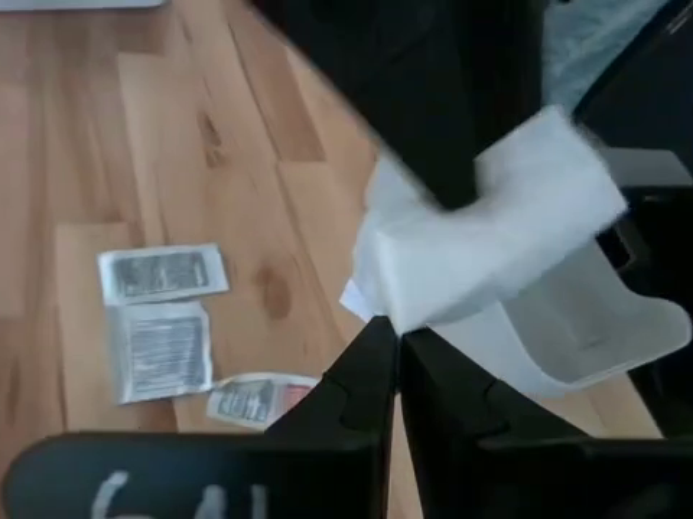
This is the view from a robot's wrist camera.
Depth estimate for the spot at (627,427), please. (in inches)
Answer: 12.6
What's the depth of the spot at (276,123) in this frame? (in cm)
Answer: 35.3
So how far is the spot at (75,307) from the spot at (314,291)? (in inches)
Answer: 5.0
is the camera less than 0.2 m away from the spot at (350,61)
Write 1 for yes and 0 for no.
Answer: 1
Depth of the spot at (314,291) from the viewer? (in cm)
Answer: 28.8
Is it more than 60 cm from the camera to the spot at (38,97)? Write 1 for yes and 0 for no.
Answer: 0
